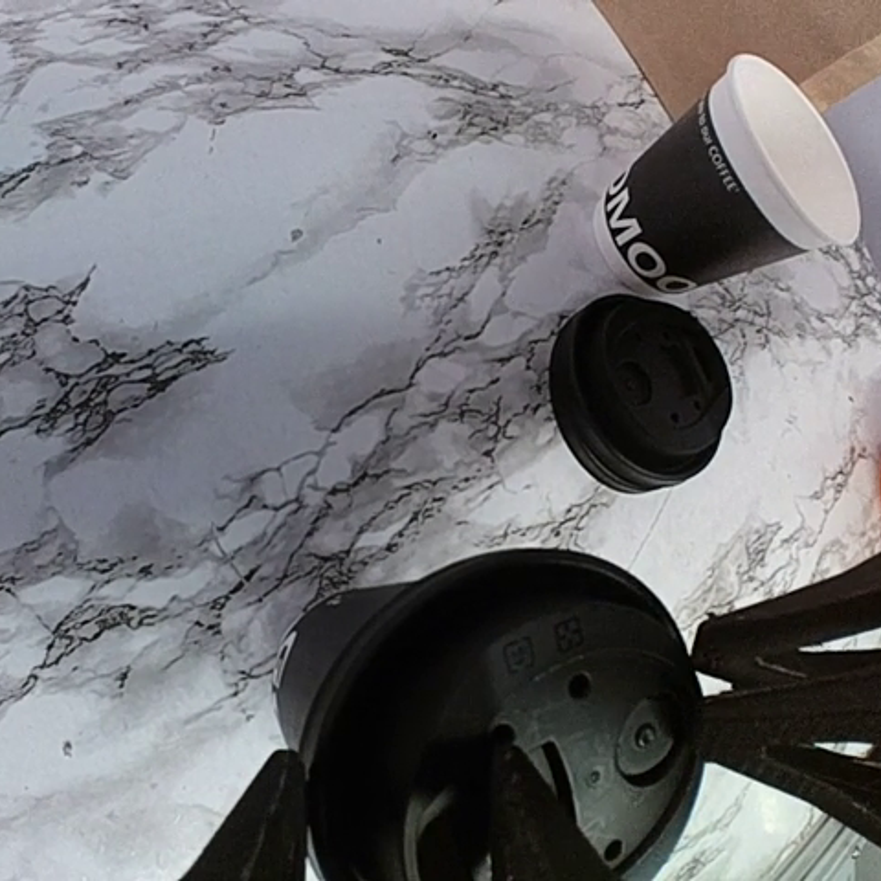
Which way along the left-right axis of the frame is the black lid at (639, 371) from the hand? right
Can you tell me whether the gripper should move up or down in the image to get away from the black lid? down
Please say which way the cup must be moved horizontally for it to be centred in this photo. left
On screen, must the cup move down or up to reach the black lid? down
